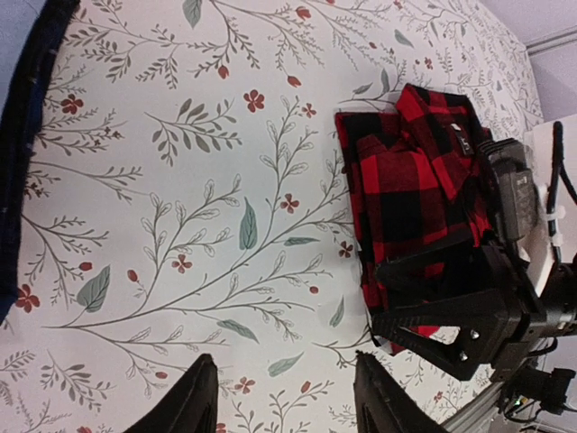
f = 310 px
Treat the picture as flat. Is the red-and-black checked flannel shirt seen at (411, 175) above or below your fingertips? Above.
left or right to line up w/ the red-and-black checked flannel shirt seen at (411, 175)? Right.
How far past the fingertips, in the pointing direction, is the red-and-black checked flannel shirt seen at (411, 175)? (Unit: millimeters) 154 millimeters.
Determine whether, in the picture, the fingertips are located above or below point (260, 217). Below.
